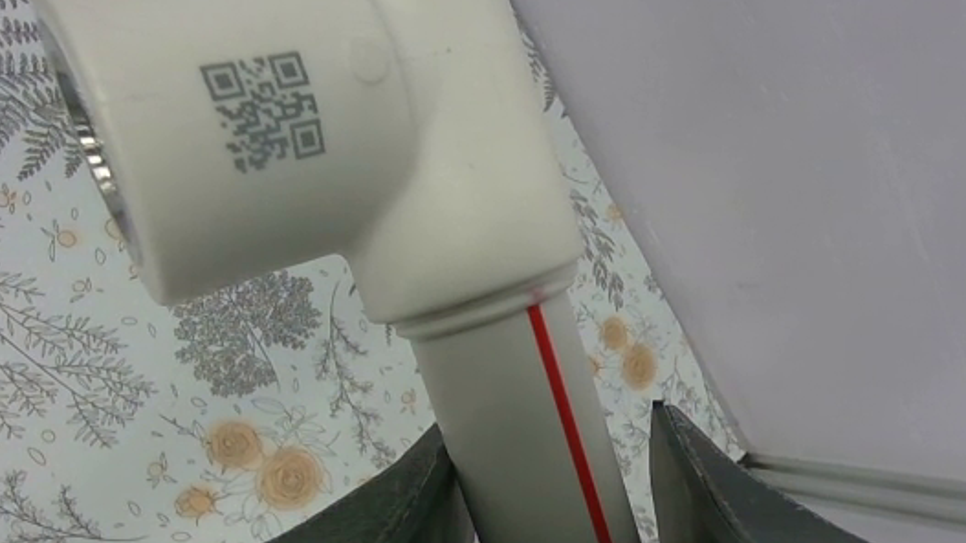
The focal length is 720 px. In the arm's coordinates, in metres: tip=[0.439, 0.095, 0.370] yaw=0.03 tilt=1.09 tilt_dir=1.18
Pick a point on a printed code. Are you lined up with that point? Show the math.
Printed code: pixel (263, 98)
Going straight down, the gripper lands at: (208, 398)
Offset right in the picture: about -0.072 m, after correcting for the viewing angle (in raw pixels, the point is right of the landing spot)
Offset up in the picture: about 0.039 m
Picture right, in the arm's axes = (cos(yaw), sin(yaw)) = (cos(0.03), sin(0.03)) = (1.000, 0.030)
Picture up, in the arm's axes = (-sin(yaw), cos(yaw)) = (-0.030, 1.000)
Move = offset right * picture right + offset up * picture up = -0.072 * (1.000, 0.030) + 0.039 * (-0.030, 1.000) = (-0.073, 0.037) m
New position = tip + move = (0.439, 0.095) + (-0.073, 0.037) = (0.366, 0.132) m
Length of the move = sqrt((-0.073)^2 + 0.037^2) = 0.082 m
Lined up (within 0.02 m)? 0.082 >= 0.02, so no
